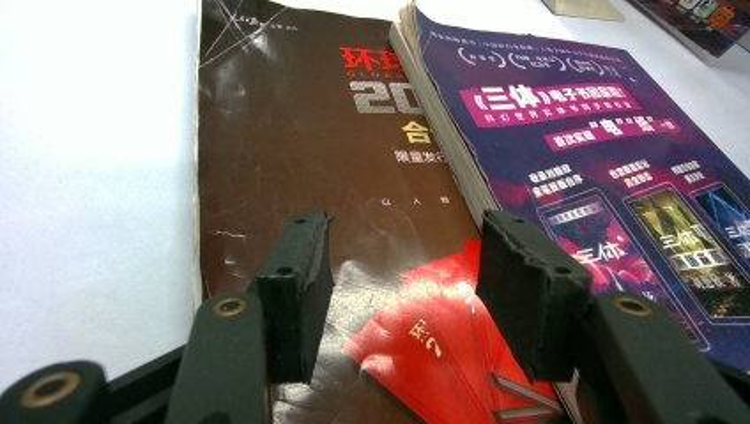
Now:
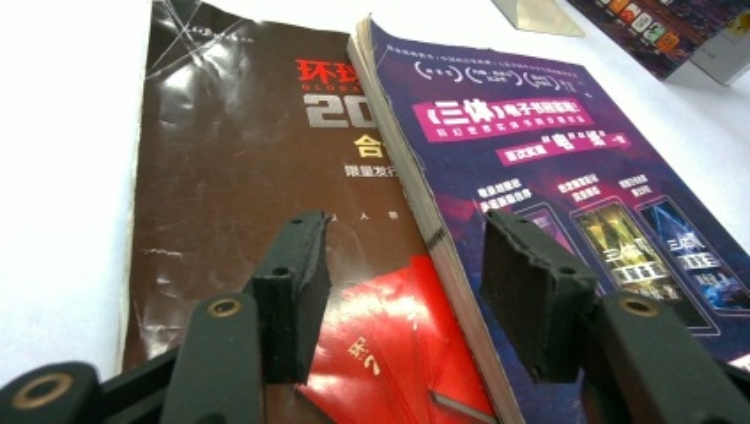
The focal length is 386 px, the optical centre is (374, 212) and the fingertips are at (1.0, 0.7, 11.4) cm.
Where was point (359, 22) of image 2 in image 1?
[403, 8]
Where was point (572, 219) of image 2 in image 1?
[625, 205]
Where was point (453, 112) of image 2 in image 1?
[499, 97]
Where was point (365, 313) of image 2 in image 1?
[424, 296]
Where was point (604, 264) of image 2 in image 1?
[661, 250]
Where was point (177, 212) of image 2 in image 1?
[238, 196]
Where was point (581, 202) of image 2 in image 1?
[633, 188]
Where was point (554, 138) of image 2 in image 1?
[602, 124]
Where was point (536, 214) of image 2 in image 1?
[588, 200]
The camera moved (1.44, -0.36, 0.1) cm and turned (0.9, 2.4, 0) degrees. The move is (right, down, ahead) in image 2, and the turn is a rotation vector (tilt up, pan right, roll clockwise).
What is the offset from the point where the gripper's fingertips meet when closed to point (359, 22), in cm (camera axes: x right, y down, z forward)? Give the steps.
Same point in image 1: (403, 8)
Lens distortion: small
Corrected for the turn = (403, 8) rotated by (-0.9, -2.4, 0) degrees = (387, 16)
Shift in x = 387 − 359 = 28 px
Pixels from centre = 387 − 374 = 13 px
Depth = (focal length × move right − pixels from centre × move ahead) / shift = (386 × 1.44 − 13 × 0.1) / 28 = (555.84 − 1.3) / 28 = 554.54 / 28 = 19.8 cm
Right of the camera = (x − centre x) × depth / focal length = (359 − 374) × 19.8 / 386 = -0.8 cm
Down from the camera = (y − centre y) × depth / focal length = (22 − 212) × 19.8 / 386 = -9.7 cm
Offset = (right, down, depth) − fingertips = (-0.8, -9.7, 19.8) − (1.0, 0.7, 11.4) = (-1.8, -10.4, 8.4) cm
Between the fingers? no
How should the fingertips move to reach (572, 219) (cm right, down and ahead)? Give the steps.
Same point in image 1: (625, 205)
Lens distortion: small
Corrected for the turn = (625, 205) rotated by (-0.9, -2.4, 0) degrees = (603, 211)
Shift in x = 603 − 572 = 31 px
Pixels from centre = 603 − 374 = 229 px
Depth = (focal length × move right − pixels from centre × move ahead) / shift = (386 × 1.44 − 229 × 0.1) / 31 = (555.84 − 22.9) / 31 = 532.94 / 31 = 17.2 cm
Right of the camera = (x − centre x) × depth / focal length = (572 − 374) × 17.2 / 386 = 8.8 cm
Down from the camera = (y − centre y) × depth / focal length = (219 − 212) × 17.2 / 386 = 0.3 cm
Offset = (right, down, depth) − fingertips = (8.8, 0.3, 17.2) − (1.0, 0.7, 11.4) = (7.8, -0.4, 5.8) cm
Between the fingers? no
